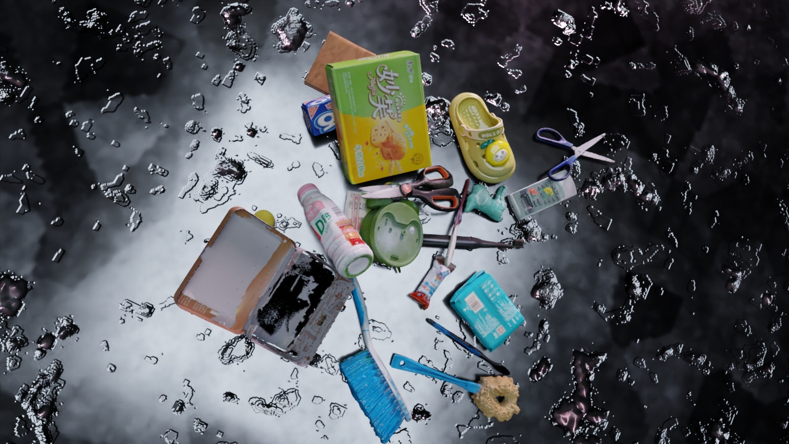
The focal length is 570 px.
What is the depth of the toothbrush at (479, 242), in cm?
108.0
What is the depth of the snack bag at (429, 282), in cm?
106.2
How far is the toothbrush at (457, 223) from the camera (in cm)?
106.9
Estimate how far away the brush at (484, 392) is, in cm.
104.6
